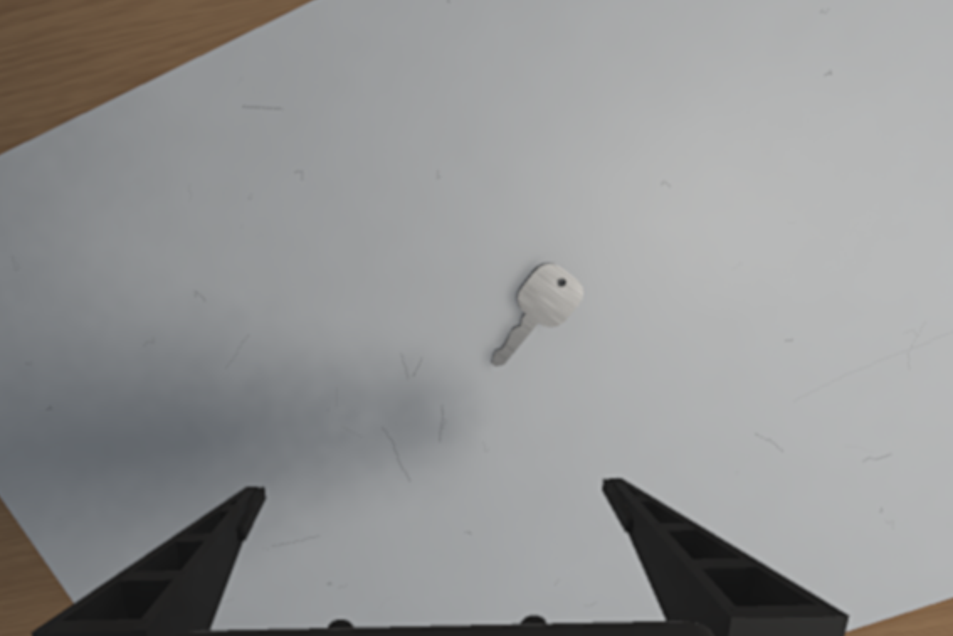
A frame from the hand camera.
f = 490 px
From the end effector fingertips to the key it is 9.4 cm.
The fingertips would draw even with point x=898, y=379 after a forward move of 7.2 cm.
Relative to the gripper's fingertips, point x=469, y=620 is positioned 2.1 cm to the right, 12.7 cm down and 6.9 cm forward.
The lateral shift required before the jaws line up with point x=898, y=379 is 21.2 cm to the right.
